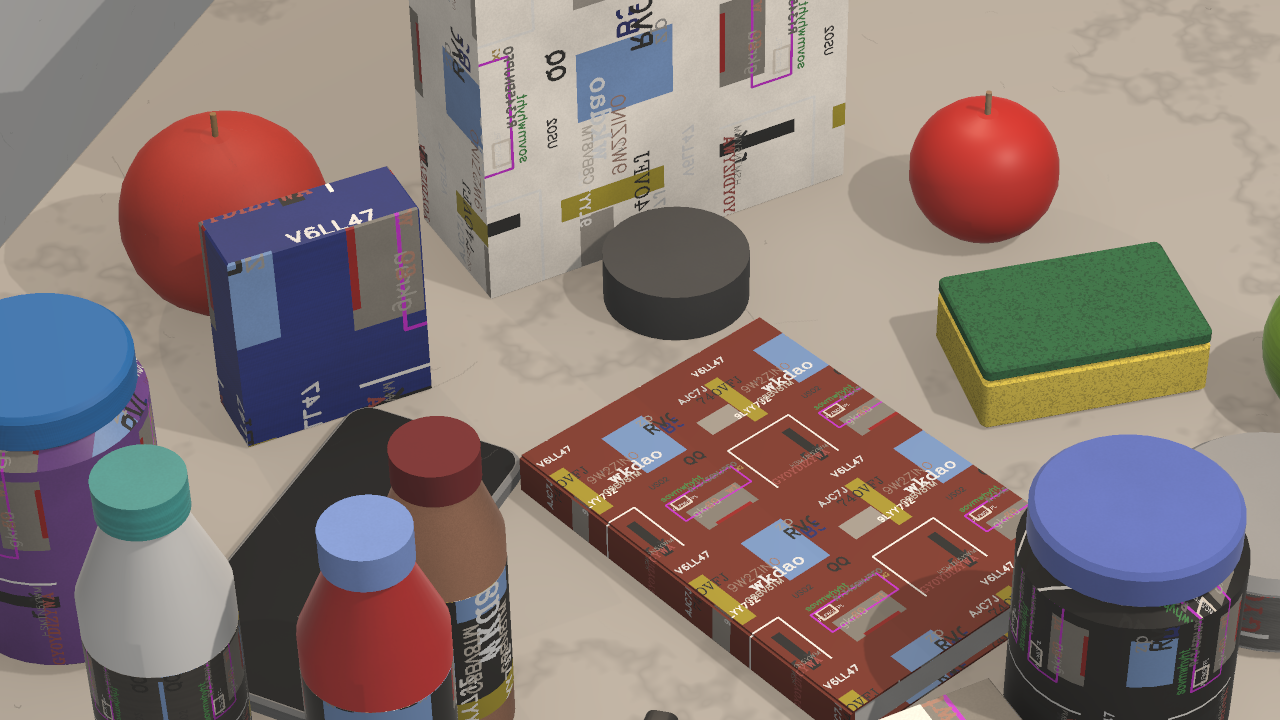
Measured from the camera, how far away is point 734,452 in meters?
1.23

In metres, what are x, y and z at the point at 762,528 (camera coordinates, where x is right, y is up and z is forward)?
(0.044, -0.060, 1.198)

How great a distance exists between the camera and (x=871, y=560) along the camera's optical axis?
3.885ft

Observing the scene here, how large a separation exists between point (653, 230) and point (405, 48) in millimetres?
194

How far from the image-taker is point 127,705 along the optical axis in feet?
3.45

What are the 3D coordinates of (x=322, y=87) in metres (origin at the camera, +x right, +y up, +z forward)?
(-0.137, 0.117, 1.439)

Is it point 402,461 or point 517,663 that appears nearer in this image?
point 402,461

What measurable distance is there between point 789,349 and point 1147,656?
0.801 feet

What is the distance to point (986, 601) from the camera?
1167 mm

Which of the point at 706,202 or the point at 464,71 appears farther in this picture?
the point at 706,202

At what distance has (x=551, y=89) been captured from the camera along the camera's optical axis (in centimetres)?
127.8

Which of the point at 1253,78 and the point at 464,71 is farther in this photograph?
the point at 1253,78

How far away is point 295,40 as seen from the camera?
1467 mm

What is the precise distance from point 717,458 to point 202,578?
0.836 feet

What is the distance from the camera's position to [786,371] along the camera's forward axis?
1264 mm

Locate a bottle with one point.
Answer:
[157,598]

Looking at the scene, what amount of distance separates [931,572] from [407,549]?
0.24 meters

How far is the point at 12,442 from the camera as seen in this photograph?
110.3cm
